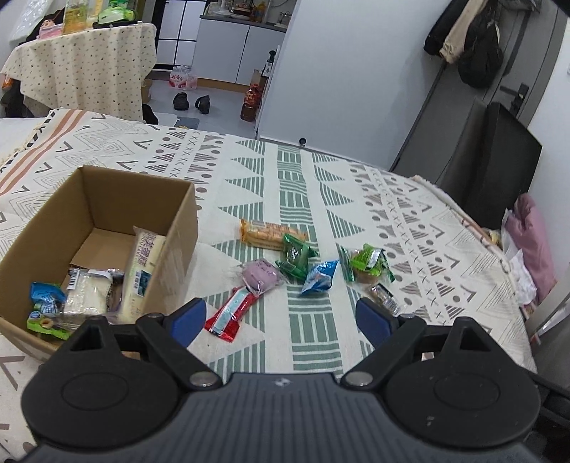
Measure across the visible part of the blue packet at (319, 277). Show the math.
True size ≈ 3.0 cm
Edges: (308, 273), (331, 282)
Size in pixels = √((331 - 308)² + (282 - 273)²) = 25 px
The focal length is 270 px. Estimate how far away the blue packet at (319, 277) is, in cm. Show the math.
Distance = focal length · true size / size in pixels = 270 · 3.0 / 25 = 32.4 cm
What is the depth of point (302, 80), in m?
1.290
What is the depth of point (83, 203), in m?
0.254
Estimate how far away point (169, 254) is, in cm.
19.5
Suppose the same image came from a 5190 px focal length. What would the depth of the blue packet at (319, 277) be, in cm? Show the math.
Distance = focal length · true size / size in pixels = 5190 · 3.0 / 25 = 622.8 cm
